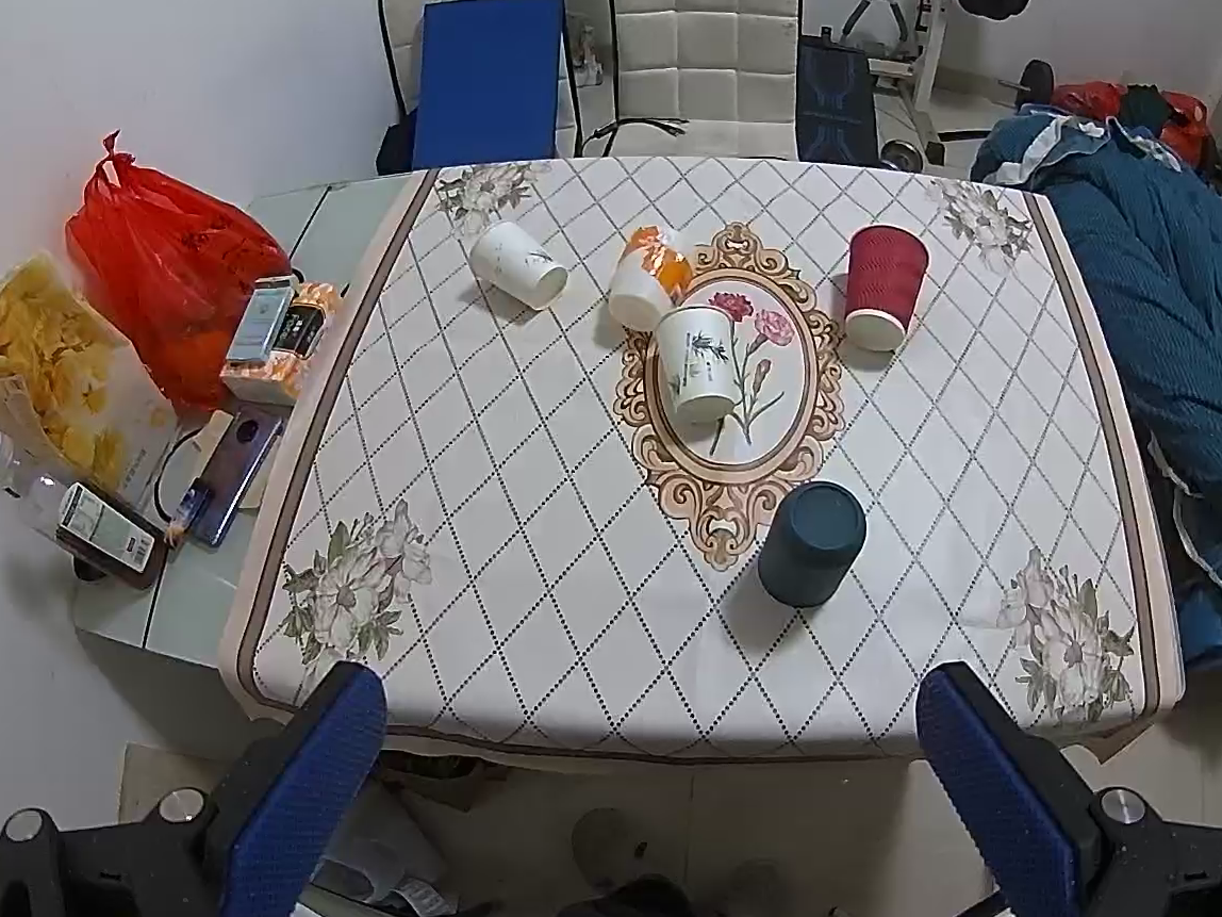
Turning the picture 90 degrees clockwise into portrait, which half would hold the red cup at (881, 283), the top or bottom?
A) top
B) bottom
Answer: B
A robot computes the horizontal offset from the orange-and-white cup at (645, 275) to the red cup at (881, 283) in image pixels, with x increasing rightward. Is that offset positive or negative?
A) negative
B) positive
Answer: B
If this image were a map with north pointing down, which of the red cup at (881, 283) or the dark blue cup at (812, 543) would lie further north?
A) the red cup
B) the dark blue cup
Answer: B
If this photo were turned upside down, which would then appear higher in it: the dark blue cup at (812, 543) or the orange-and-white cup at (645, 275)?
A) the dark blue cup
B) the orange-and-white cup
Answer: A
